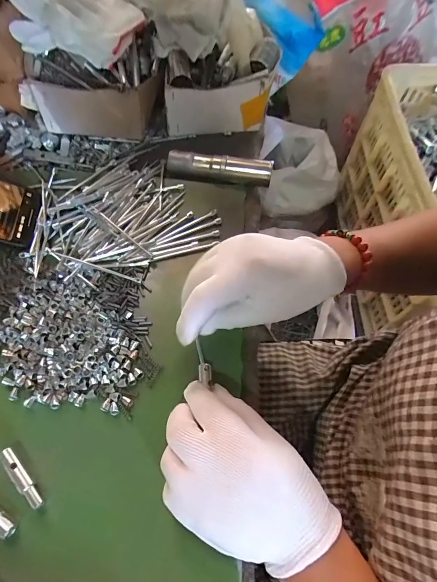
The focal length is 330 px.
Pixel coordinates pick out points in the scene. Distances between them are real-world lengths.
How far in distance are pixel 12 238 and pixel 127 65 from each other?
240mm

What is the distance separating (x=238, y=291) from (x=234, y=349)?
8.2cm

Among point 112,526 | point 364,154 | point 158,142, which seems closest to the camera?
point 112,526

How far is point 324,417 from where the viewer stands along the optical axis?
374 mm

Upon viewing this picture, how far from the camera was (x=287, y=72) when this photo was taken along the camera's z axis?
74.4 cm

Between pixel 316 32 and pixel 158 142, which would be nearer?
pixel 158 142

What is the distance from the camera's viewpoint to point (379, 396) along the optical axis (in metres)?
0.257

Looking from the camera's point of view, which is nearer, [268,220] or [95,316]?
[95,316]

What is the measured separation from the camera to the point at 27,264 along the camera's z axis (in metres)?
0.328

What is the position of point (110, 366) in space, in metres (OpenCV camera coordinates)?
(-0.097, 0.067, 0.287)

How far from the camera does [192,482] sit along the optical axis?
0.213 metres

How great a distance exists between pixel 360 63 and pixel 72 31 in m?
0.810

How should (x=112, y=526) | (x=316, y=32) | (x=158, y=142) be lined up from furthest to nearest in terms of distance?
(x=316, y=32), (x=158, y=142), (x=112, y=526)

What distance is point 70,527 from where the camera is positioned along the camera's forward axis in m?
0.235

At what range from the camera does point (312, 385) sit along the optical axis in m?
0.381

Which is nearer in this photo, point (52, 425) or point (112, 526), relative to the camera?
point (112, 526)

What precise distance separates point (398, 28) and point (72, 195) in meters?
0.892

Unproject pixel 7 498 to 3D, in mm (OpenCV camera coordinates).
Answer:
(-161, 158, 238)

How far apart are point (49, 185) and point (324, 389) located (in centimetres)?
39.4

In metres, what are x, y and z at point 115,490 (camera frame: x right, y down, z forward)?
(-0.080, 0.156, 0.249)

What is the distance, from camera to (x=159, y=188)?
1.253 ft

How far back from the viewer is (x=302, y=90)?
96.7 centimetres

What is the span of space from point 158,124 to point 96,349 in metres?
0.308
